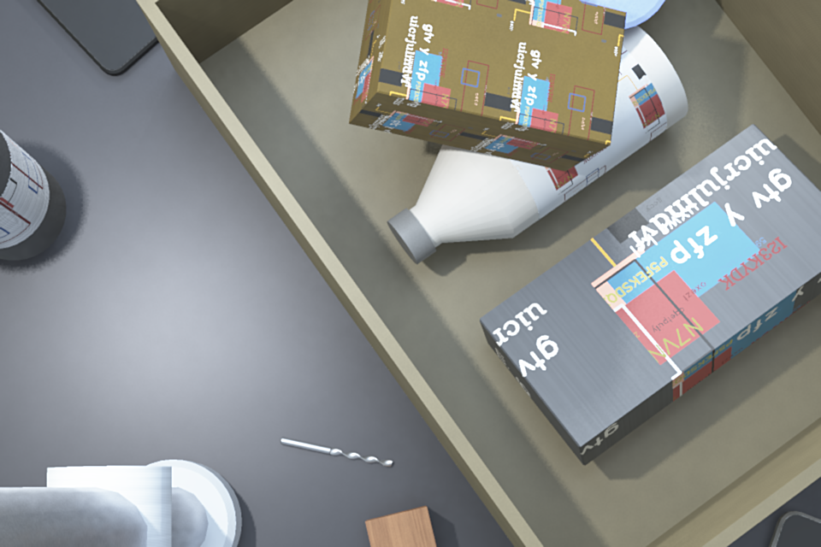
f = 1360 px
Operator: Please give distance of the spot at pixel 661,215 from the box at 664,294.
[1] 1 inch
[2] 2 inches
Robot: 2
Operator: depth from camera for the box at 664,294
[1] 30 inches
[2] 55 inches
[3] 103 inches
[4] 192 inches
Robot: 1
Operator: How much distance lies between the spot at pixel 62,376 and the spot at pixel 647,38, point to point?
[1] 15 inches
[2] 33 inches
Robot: 1
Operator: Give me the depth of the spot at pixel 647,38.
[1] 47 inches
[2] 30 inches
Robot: 2
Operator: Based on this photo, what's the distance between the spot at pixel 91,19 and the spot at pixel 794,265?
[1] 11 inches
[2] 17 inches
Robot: 2
